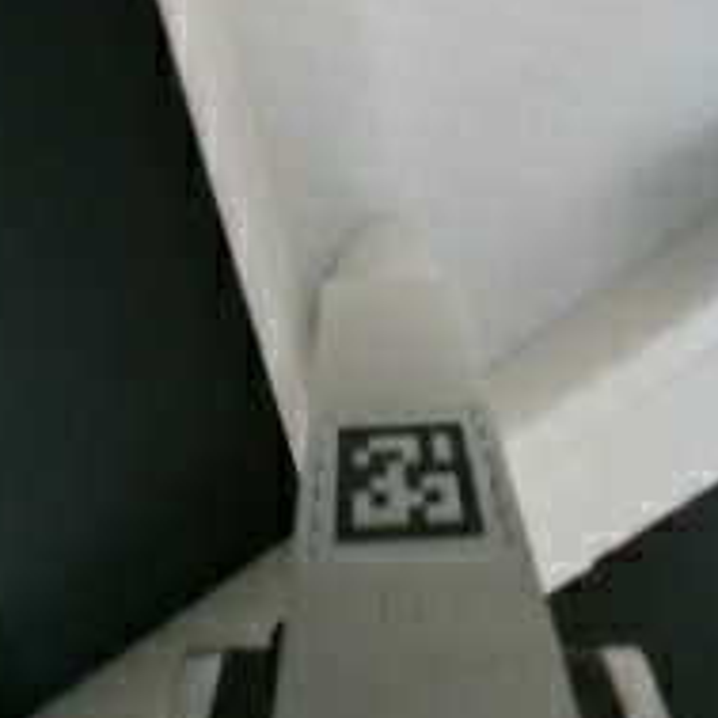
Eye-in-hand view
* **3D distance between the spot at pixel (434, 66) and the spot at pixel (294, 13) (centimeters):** 4
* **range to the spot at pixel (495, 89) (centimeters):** 16
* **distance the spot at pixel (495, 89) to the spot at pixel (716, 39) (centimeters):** 6
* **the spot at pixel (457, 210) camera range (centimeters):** 16
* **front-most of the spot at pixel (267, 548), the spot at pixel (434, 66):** spot at pixel (434, 66)
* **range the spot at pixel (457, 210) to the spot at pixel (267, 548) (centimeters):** 8
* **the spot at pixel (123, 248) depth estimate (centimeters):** 16
